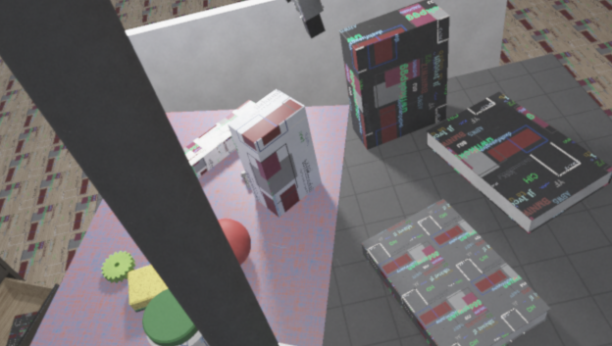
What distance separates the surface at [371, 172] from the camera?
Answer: 0.841 m
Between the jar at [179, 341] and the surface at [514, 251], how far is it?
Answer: 0.444 m
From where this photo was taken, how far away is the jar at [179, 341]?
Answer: 0.563 m
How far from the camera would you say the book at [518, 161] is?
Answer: 0.766 m
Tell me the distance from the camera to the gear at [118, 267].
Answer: 0.779 m
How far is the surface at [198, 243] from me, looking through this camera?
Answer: 0.335 m
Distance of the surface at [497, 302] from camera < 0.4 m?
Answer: No
